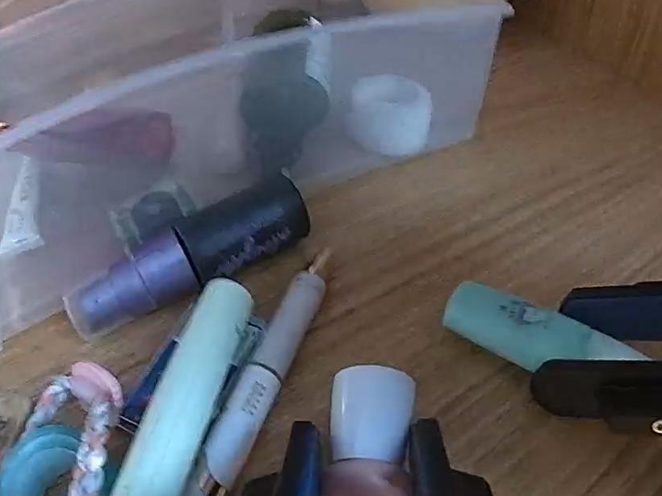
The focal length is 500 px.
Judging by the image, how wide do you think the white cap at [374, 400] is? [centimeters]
1.9 centimeters
